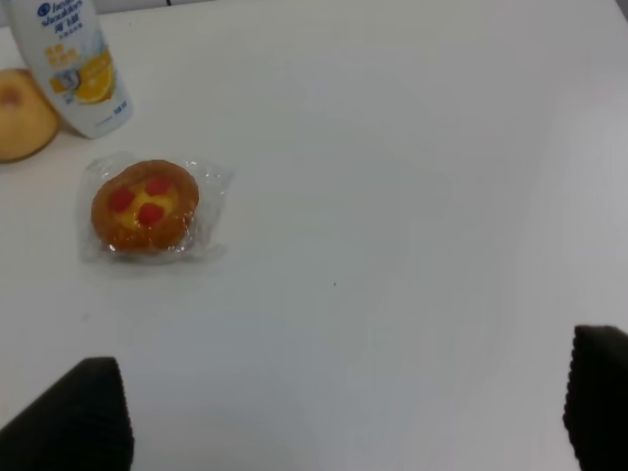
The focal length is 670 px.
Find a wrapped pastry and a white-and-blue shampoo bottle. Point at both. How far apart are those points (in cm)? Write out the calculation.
Wrapped pastry: at (146, 208), depth: about 45.8 cm
White-and-blue shampoo bottle: at (65, 52), depth: about 48.8 cm
Gap in the image plane: about 13.1 cm
Depth gap = 48.8 - 45.8 = 3.0 cm
Straight-line distance = sqrt(gap in the image plane^2 + depth gap^2) = sqrt(13.1^2 + 3.0^2) = 13.4 cm
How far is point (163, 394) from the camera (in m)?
0.405
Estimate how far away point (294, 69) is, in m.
0.595
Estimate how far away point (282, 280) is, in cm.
45.4
